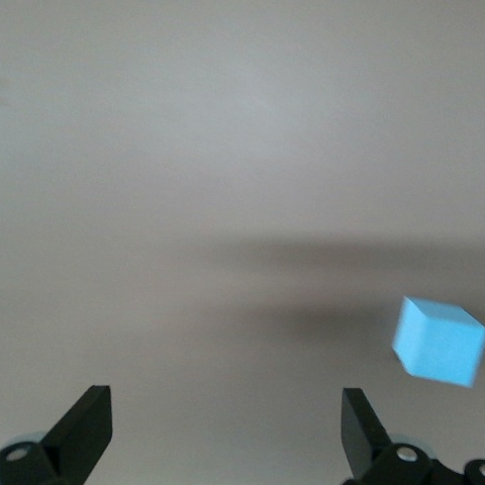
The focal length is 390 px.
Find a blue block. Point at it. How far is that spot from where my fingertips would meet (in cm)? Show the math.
Where the fingertips would meet: pixel (228, 394), depth: about 16.4 cm
Blue block: pixel (439, 340), depth: about 37.7 cm
Forward = object depth - fingertip depth = 37.7 - 16.4 = 21.3 cm
Right of the fingertips: about 19.1 cm
Down from the fingertips: about 2.8 cm
Distance = sqrt(forward^2 + right^2 + down^2) = sqrt(21.3^2 + 19.1^2 + 2.8^2) = 28.7 cm
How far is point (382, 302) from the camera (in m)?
0.425
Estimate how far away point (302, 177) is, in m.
0.401
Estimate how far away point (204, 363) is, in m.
0.458
